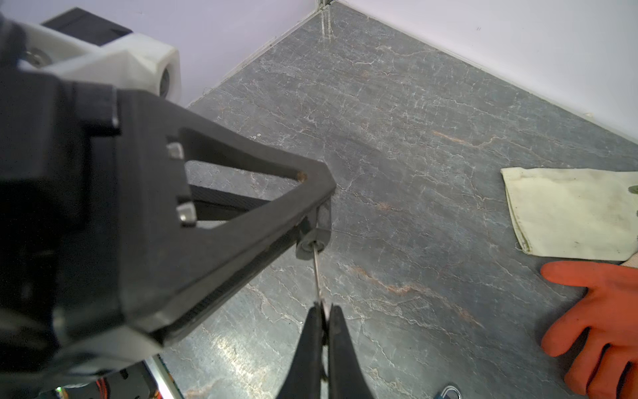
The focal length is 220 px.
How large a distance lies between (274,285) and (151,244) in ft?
0.934

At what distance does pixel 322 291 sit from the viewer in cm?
30.4

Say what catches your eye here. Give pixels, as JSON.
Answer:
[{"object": "padlock", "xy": [450, 394]}]

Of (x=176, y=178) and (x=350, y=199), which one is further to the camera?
(x=350, y=199)

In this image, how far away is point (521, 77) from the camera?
0.442m

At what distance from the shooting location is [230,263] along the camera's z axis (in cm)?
6.2

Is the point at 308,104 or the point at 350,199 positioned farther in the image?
the point at 308,104

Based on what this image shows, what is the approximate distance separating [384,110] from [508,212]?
0.256m

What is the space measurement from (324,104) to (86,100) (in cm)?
41.3

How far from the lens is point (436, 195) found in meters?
0.353

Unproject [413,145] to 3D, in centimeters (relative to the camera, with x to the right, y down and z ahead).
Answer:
(16.0, -7.7, 39.4)

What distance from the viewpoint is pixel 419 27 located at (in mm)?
516

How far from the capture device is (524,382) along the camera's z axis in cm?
25.5

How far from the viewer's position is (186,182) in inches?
2.55

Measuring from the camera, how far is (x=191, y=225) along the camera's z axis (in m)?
0.061

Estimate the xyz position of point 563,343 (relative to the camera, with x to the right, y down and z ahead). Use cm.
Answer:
(27.5, 16.2, 25.5)

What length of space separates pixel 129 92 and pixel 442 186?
385 mm

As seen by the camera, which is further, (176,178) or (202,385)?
(202,385)
